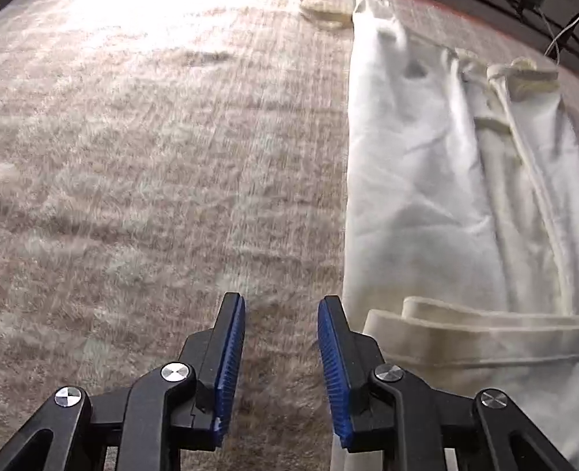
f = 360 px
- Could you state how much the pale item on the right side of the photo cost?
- The price of the pale item cannot be determined from the photo.
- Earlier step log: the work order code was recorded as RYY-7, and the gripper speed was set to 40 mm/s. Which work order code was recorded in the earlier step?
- RYY-7
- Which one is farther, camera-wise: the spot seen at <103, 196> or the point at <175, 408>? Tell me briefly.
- Probably the spot seen at <103, 196>.
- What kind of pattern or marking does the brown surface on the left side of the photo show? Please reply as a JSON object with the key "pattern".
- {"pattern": "streaky wood grain"}
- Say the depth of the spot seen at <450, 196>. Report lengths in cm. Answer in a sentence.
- It's 17.1 cm away.
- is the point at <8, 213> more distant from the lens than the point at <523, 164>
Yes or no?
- no
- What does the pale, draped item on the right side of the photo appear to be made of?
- It appears to be made of soft fabric.
